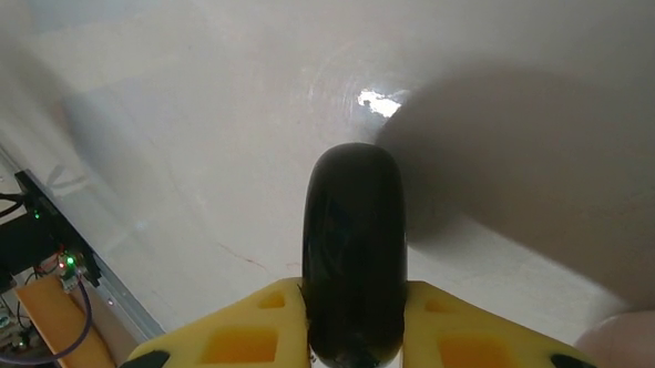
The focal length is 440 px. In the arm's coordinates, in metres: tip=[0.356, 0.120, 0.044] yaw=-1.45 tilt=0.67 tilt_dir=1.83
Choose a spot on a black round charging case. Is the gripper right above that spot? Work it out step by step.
Black round charging case: at (355, 249)
Where the gripper would land: (429, 231)
Offset right in the picture ≈ 0.003 m
Offset up in the picture ≈ 0.021 m, after correcting for the viewing angle (in raw pixels, the point is below the landing spot)
Picture right, in the arm's axes = (cos(yaw), sin(yaw)) = (cos(-1.45), sin(-1.45)) = (0.121, -0.993)
Picture up, in the arm's axes = (-sin(yaw), cos(yaw)) = (0.993, 0.121)
Move = offset right × picture right + offset up × picture up = 0.003 × (0.121, -0.993) + 0.021 × (0.993, 0.121) = (0.021, 0.000) m
Goal = tip + move = (0.356, 0.120) + (0.021, 0.000) = (0.377, 0.120) m
Length of the move = √(0.021² + 0.000²) = 0.021 m
Lined up (within 0.02 m)? 0.021 ≥ 0.02, so no
